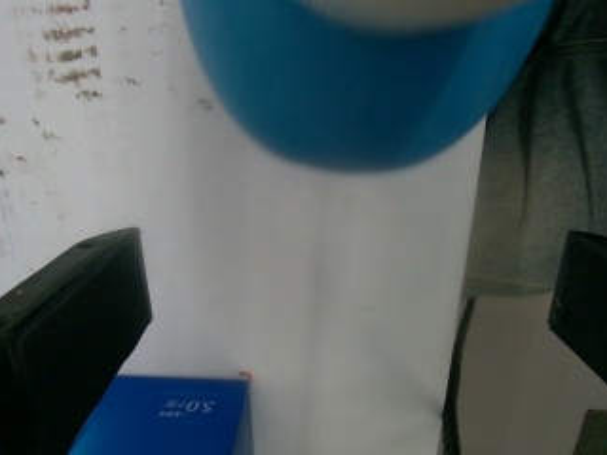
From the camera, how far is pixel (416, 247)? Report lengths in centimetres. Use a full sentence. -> Along the camera's viewing axis, pixel (416, 247) is 26.3cm out.
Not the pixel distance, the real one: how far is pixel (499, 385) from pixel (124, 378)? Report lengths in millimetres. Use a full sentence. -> Between pixel (499, 385) and pixel (124, 378), the distance is 1100mm.
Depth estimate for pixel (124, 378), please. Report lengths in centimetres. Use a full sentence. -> Measured from the camera, pixel (124, 378) is 29.6cm away.
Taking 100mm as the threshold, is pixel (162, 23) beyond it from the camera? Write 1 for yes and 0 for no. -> 1
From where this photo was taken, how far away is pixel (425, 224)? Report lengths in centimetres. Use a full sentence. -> Pixel (425, 224) has a depth from the camera of 25.8cm.
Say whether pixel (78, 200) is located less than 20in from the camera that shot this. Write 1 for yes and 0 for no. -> 1
